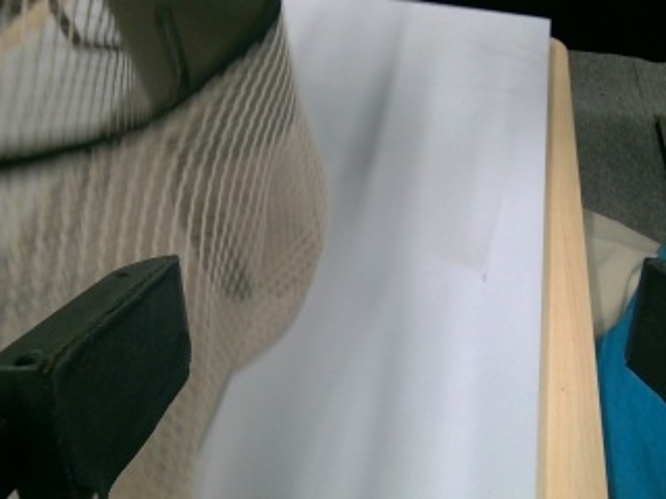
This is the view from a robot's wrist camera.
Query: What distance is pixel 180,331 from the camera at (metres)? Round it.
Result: 0.09 metres
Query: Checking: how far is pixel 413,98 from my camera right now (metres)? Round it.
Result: 0.39 metres
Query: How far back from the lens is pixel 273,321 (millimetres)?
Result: 275 millimetres
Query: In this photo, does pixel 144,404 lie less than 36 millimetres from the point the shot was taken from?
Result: no
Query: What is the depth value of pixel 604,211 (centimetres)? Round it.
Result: 108 centimetres
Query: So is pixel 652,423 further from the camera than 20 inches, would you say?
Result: no
